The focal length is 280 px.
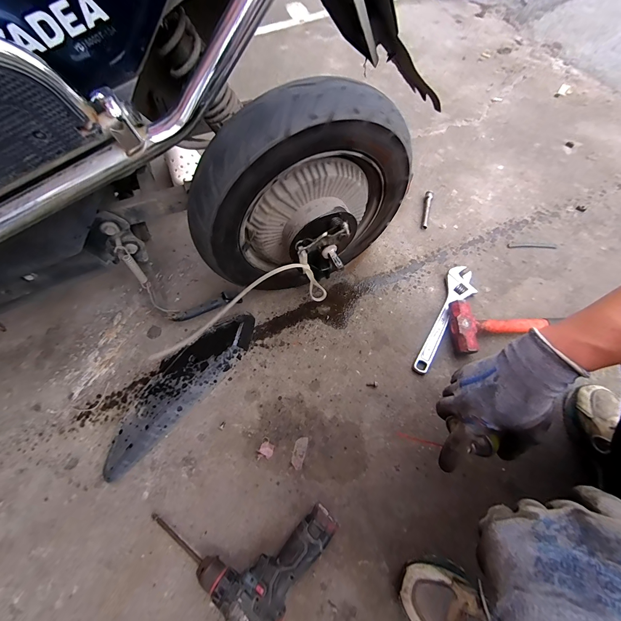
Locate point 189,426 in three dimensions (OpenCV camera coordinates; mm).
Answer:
(-239, 229, 558)

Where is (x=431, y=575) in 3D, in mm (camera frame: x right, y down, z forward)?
(174, 382, 408)

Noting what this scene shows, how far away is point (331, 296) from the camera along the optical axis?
68.5cm

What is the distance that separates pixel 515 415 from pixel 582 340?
9.5cm

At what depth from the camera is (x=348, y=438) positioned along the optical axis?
0.543 meters

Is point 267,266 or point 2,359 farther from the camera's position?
point 2,359

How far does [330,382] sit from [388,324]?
18.6cm

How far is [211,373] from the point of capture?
0.580m

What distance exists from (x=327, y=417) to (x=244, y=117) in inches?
19.97

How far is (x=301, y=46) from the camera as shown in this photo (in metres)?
1.140

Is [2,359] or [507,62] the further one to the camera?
[507,62]

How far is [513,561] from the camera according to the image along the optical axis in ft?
0.497

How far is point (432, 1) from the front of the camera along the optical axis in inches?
49.04

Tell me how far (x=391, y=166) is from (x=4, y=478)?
863 mm

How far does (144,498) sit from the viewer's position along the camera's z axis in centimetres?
50.5

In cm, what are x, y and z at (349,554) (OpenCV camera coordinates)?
(6.4, 39.8, 46.2)

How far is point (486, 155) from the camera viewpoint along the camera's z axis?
2.827 feet

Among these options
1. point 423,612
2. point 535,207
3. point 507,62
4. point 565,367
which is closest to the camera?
point 565,367

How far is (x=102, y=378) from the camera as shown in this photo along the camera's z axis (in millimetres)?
604

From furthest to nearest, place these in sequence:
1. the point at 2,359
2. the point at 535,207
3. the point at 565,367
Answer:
the point at 535,207, the point at 2,359, the point at 565,367

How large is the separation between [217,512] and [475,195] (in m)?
0.967

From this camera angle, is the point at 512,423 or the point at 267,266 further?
the point at 267,266

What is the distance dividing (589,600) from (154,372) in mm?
670
